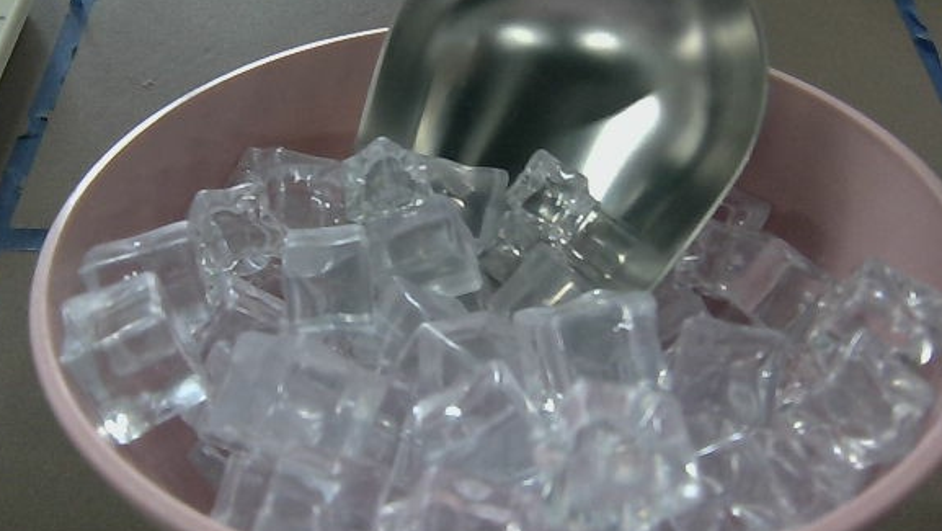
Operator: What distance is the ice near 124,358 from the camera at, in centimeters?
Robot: 16.9 cm
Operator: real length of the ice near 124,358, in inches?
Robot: 1.3 in
